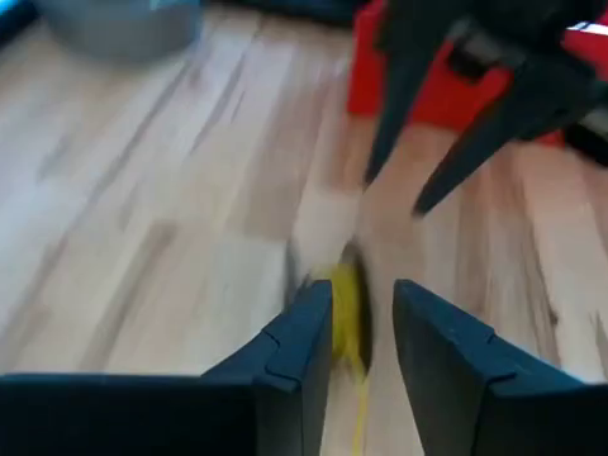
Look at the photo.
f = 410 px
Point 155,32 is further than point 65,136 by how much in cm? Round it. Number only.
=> 6
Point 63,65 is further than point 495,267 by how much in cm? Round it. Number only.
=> 8
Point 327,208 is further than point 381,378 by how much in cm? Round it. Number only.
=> 7
